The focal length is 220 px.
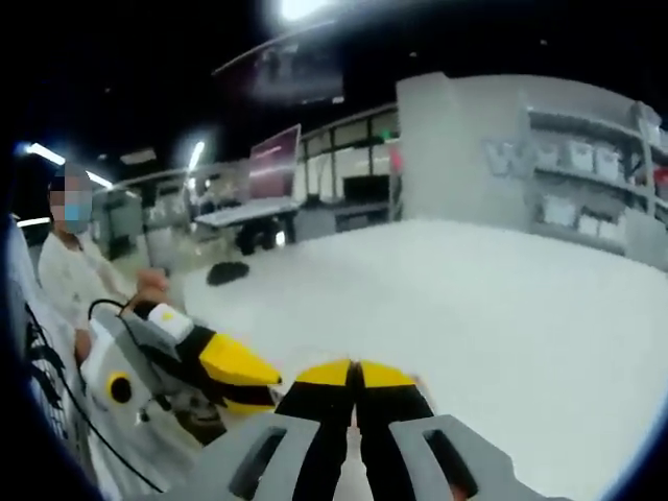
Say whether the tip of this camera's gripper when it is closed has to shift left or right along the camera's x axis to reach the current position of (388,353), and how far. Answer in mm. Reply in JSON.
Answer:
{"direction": "right", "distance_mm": 31}

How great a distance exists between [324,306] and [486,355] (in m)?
0.233

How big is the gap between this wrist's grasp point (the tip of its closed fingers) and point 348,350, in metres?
0.110

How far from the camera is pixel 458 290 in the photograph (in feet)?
1.145

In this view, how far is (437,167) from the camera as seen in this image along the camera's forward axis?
8.102 ft

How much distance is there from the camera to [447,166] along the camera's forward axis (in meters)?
2.407

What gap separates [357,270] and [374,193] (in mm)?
2806

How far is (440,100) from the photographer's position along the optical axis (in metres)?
2.143

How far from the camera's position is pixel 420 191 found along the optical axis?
2.670m

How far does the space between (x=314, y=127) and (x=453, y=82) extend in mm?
3138

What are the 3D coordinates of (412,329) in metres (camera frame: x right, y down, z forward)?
(0.079, 0.087, 0.258)

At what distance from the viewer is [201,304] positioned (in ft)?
1.064

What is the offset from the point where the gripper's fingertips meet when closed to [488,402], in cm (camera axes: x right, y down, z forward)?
(11.0, 6.9, 0.6)

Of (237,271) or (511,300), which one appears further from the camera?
(237,271)

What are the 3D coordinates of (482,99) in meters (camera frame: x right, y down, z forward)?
(1.663, -1.987, 1.838)

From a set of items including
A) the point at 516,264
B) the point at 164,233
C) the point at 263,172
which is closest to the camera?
the point at 516,264

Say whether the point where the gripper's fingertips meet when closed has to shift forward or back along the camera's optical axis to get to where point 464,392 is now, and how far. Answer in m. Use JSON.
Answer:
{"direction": "forward", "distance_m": 0.024}

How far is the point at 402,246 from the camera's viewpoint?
0.642 meters

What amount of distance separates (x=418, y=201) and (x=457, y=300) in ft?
8.645

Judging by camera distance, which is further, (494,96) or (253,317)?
(494,96)

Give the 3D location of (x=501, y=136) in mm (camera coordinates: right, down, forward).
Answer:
(1822, -1472, 1878)

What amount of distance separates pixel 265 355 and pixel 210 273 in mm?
360

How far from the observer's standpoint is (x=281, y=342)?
0.240 metres

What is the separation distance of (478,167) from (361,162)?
2245 millimetres

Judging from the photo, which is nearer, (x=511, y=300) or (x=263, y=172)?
(x=511, y=300)

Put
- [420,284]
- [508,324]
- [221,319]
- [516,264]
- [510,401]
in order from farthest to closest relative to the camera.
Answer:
[516,264] > [420,284] > [221,319] > [508,324] > [510,401]

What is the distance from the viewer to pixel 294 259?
0.558 metres
